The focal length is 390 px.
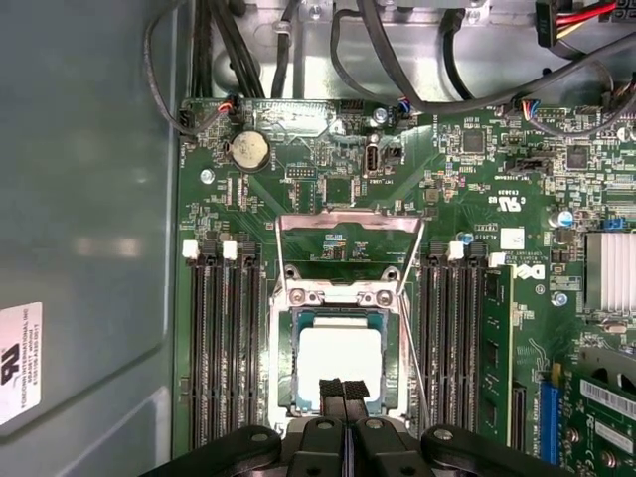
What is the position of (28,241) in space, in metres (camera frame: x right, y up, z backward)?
(-0.080, 0.000, -0.108)

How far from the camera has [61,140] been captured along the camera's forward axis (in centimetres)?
12.0

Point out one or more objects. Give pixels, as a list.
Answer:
- cpu cover [348,221]

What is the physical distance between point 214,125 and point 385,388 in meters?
0.17

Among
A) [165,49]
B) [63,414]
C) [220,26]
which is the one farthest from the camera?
[220,26]

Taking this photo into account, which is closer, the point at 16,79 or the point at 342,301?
the point at 16,79

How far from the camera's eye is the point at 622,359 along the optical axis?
16.6 centimetres

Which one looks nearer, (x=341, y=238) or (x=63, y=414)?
(x=63, y=414)

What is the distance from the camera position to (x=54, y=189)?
118mm

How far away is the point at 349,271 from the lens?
0.21 m

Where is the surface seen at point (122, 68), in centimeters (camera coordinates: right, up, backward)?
(-7.9, 7.1, -15.8)

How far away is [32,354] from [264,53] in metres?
0.20

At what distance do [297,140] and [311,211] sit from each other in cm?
4.0

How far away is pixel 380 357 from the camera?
20.6 cm

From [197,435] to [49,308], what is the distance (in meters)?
0.13

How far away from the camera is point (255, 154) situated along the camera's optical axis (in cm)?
21.0

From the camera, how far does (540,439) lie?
8.38 inches

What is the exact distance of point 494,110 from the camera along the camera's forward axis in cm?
21.7
